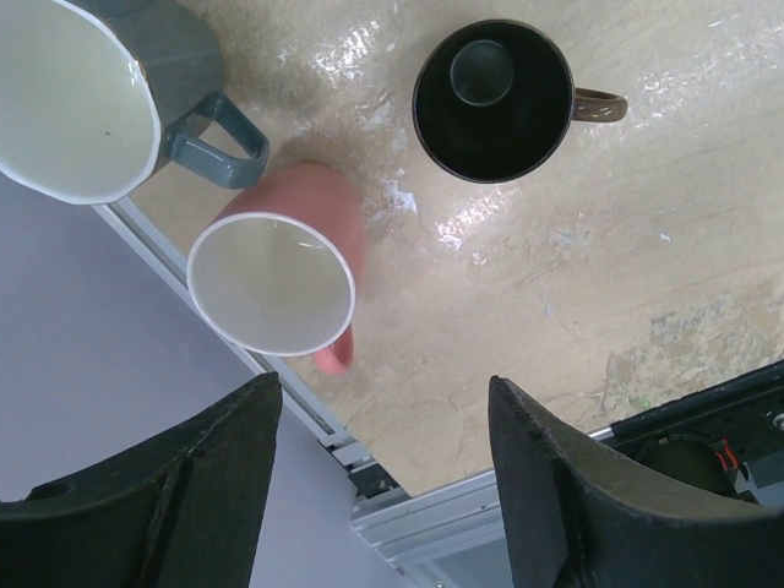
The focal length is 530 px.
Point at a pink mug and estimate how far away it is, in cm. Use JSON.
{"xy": [276, 254], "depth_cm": 33.5}
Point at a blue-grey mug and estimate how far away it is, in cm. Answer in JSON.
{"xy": [81, 80], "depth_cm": 23.8}
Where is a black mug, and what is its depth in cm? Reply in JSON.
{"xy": [500, 101], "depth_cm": 29.0}
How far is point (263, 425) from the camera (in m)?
0.128
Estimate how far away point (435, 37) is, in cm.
28.5
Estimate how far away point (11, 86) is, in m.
0.214
